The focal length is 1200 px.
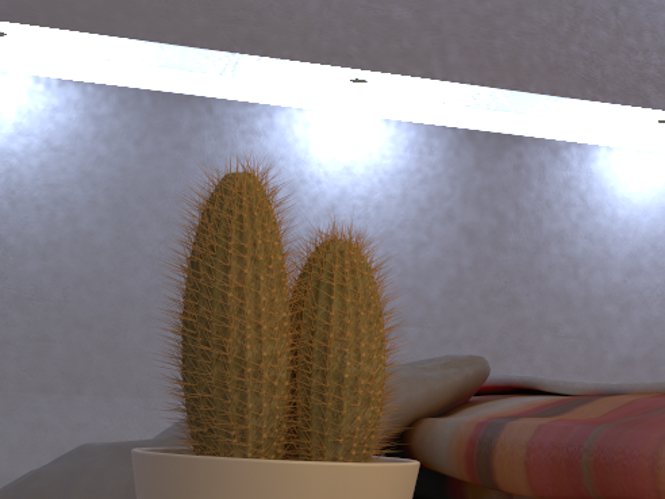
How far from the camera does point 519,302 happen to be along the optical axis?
3.48 meters

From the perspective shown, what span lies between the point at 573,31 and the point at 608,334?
0.89 metres

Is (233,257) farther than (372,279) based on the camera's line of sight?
No

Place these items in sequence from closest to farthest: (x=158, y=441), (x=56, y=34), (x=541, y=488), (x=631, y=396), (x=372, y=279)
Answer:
(x=372, y=279), (x=541, y=488), (x=631, y=396), (x=158, y=441), (x=56, y=34)

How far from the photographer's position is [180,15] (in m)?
3.10

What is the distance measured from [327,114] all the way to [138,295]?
2.42 feet

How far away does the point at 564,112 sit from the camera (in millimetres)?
3514

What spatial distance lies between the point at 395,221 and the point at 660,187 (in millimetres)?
865

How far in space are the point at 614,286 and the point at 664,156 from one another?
444 millimetres

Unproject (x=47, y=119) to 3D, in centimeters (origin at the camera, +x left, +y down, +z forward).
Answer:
(75, -34, 320)

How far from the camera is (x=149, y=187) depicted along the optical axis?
3250 millimetres

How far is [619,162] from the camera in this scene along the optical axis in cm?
362

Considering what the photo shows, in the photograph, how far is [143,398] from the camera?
318cm

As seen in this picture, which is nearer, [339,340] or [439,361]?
[339,340]

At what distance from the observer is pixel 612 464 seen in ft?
2.90

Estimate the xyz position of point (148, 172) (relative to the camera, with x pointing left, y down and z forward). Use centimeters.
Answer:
(49, -21, 325)

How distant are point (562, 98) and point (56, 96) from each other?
4.53 ft

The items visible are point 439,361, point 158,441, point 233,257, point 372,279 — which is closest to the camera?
point 233,257

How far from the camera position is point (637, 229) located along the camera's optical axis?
361 centimetres

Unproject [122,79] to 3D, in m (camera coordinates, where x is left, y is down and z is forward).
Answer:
(0.56, -0.45, 3.27)

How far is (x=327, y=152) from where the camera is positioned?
3389mm

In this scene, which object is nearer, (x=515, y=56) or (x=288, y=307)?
(x=288, y=307)

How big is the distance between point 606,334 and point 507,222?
1.49 ft
